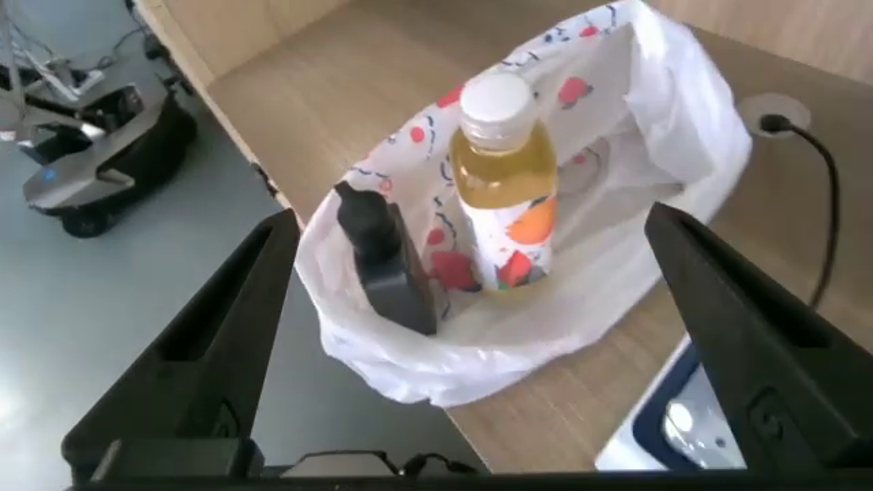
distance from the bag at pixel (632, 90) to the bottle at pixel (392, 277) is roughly 10 in
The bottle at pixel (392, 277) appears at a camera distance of 11 in.
